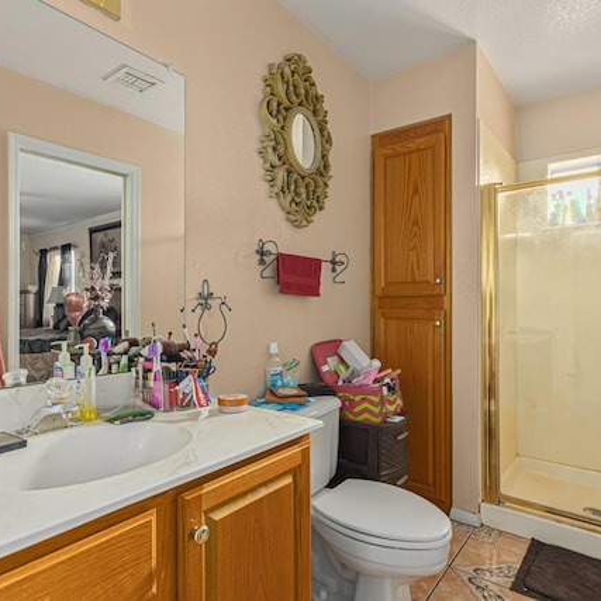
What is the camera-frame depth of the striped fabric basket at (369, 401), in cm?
213.5
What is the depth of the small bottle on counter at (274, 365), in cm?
199.3
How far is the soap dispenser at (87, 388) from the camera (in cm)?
127.1
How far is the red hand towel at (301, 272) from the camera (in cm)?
207.0
